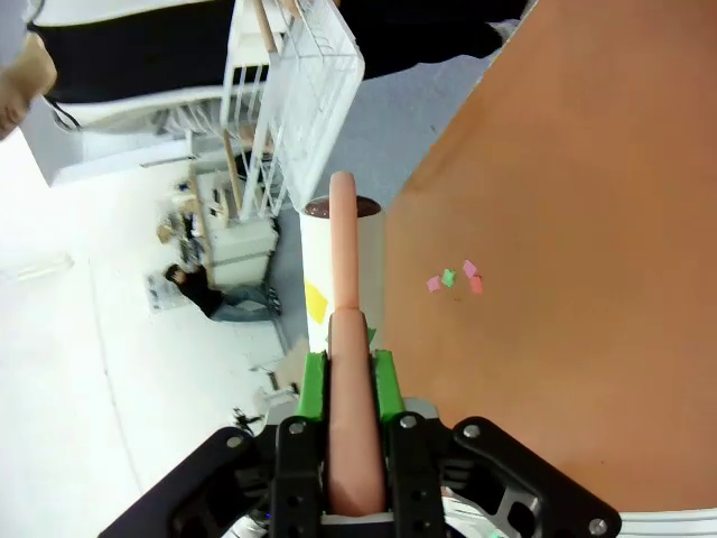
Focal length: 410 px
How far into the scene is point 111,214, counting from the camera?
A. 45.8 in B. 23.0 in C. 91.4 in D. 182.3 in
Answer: D.
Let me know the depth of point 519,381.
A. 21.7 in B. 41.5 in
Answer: A.
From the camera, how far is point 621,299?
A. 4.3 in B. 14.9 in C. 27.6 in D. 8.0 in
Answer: B.
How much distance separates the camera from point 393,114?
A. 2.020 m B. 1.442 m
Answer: A.
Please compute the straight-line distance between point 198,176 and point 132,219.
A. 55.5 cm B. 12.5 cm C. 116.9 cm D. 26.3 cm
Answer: C.
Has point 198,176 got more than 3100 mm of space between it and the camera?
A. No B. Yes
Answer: B.
